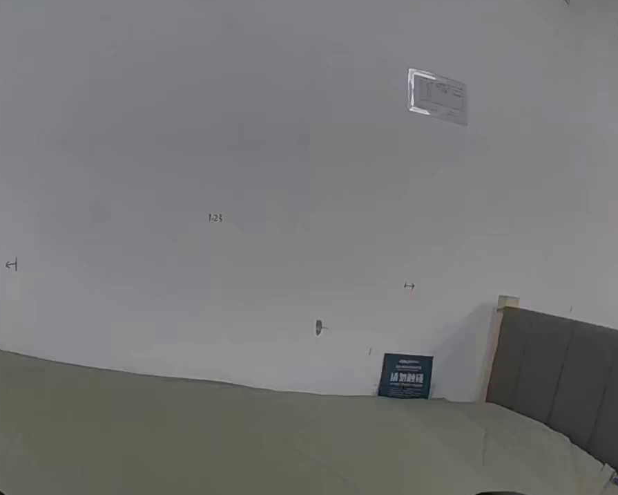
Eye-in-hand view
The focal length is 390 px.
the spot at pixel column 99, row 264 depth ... 1027 mm
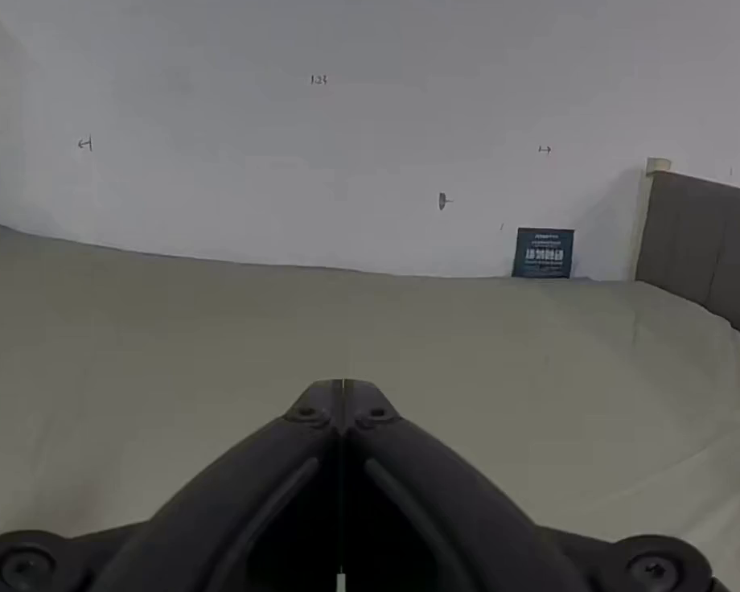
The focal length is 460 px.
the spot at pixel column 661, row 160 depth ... 1069 mm
